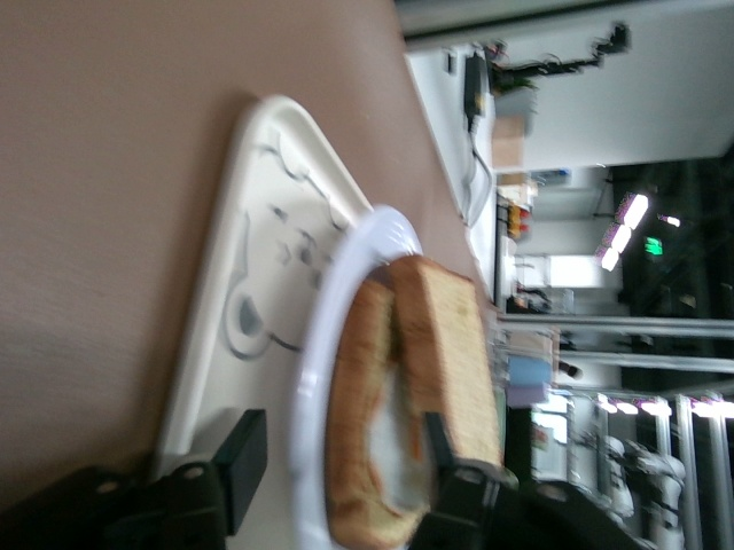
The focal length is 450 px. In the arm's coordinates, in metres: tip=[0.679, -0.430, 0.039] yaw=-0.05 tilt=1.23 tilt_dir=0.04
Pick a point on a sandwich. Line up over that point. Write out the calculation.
Sandwich: at (453, 343)
Going straight down, the gripper lands at: (321, 445)
Offset right in the picture ≈ 0.074 m
Offset up in the picture ≈ 0.030 m
Picture right, in the arm's axes = (cos(yaw), sin(yaw)) = (cos(-0.05), sin(-0.05)) = (0.999, -0.050)
Picture up, in the arm's axes = (-sin(yaw), cos(yaw)) = (0.050, 0.999)
Move = offset right · picture right + offset up · picture up = 0.074 · (0.999, -0.050) + 0.030 · (0.050, 0.999) = (0.075, 0.026) m
New position = tip + move = (0.679, -0.430) + (0.075, 0.026) = (0.754, -0.404) m
Length of the move = √(0.075² + 0.026²) = 0.079 m
Lined up to begin with (within 0.02 m)? 0.079 ≥ 0.02, so no
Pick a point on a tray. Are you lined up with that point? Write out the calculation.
Tray: at (228, 265)
Going straight down, the gripper lands at: (321, 445)
Offset right in the picture ≈ -0.009 m
Offset up in the picture ≈ 0.069 m
Picture right, in the arm's axes = (cos(yaw), sin(yaw)) = (cos(-0.05), sin(-0.05)) = (0.999, -0.050)
Picture up, in the arm's axes = (-sin(yaw), cos(yaw)) = (0.050, 0.999)
Move = offset right · picture right + offset up · picture up = -0.009 · (0.999, -0.050) + 0.069 · (0.050, 0.999) = (-0.006, 0.069) m
New position = tip + move = (0.679, -0.430) + (-0.006, 0.069) = (0.673, -0.361) m
Length of the move = √((-0.006)² + 0.069²) = 0.069 m
Lined up (within 0.02 m)? 0.069 ≥ 0.02, so no
